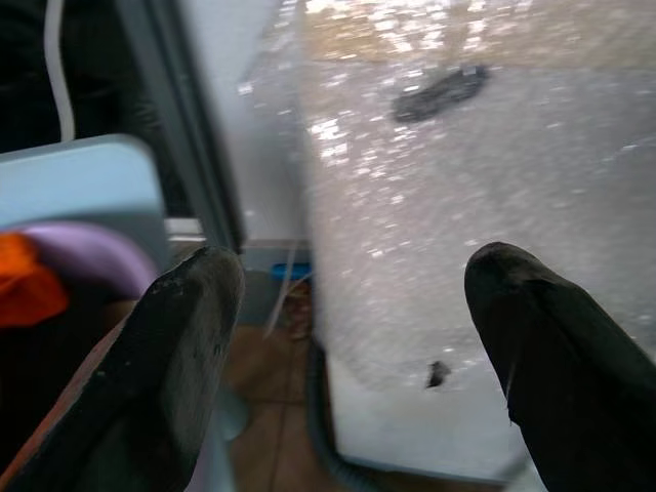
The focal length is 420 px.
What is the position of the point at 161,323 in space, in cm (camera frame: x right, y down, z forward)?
(-2.7, 1.2, 6.5)

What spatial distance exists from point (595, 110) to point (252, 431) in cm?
85.4

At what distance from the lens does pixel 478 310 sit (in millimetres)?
96

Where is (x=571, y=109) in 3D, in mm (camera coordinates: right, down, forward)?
(127, -73, 219)

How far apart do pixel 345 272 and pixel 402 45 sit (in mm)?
157

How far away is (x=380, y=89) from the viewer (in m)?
0.229

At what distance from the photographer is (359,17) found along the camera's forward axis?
0.212 m

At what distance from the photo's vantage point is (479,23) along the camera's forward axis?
0.204 metres

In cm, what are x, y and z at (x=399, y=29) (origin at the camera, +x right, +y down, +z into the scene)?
(3.4, -11.1, 21.1)

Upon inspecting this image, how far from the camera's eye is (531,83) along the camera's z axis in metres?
0.215

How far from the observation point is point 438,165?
24.9 centimetres

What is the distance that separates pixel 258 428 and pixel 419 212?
0.758 meters

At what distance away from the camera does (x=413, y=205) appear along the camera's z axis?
0.872 ft

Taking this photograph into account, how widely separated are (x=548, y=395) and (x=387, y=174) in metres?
0.201

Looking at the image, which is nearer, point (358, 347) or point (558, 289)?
point (558, 289)

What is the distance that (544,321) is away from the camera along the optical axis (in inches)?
2.71

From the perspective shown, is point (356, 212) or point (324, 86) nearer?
point (324, 86)

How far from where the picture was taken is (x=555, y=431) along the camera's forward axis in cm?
6.8

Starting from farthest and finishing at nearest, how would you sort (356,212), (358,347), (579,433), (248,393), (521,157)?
(248,393) → (358,347) → (356,212) → (521,157) → (579,433)

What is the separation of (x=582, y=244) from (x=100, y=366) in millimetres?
281

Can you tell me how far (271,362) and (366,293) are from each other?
67.5cm

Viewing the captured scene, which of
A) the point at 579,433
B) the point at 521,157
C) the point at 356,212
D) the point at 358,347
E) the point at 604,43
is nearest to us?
the point at 579,433

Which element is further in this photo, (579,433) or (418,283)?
(418,283)
